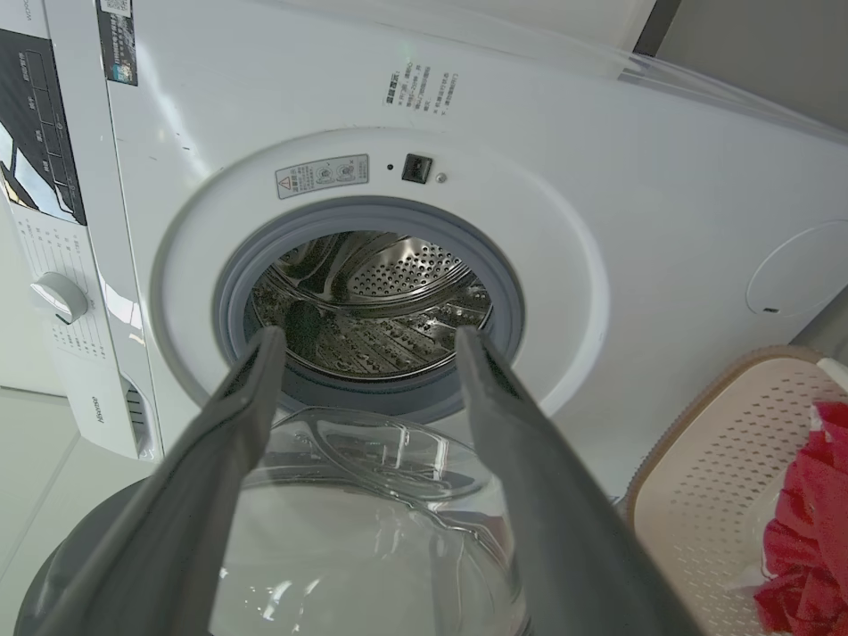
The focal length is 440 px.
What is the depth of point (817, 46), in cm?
50.6
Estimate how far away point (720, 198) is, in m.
0.365
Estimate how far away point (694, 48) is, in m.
0.714
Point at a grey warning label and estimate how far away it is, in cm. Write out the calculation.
Pixel: (333, 172)
Opposite edges: (277, 184), (367, 167)
Size in the image = √((367 - 277)² + (184 - 167)²) = 92 px
Real size ≈ 8.0 cm
Distance from the camera = focal length × real size / size in the image = 440 × 8.0 / 92 = 38.3 cm
